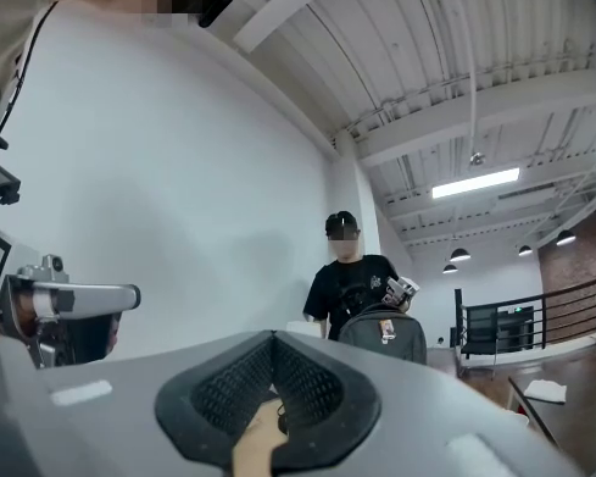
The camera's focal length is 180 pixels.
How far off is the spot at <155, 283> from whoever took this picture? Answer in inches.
From where the picture was taken, the spot at <155, 283> is about 19.1 in away.
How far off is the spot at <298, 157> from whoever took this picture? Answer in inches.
From where the picture was taken, the spot at <298, 157> is about 54.5 in away.
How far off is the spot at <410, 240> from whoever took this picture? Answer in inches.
From where the picture was taken, the spot at <410, 240> is about 180.4 in away.
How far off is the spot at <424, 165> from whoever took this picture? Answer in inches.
From where the picture was taken, the spot at <424, 165> is about 94.7 in away.
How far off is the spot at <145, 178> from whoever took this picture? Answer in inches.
From where the picture was taken, the spot at <145, 178> is about 19.9 in away.
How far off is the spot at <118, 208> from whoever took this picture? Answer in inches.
From where the picture was taken, the spot at <118, 208> is about 16.6 in away.
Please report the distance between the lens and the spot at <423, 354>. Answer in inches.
The estimated depth of the spot at <423, 354> from the camera is 19.9 in.
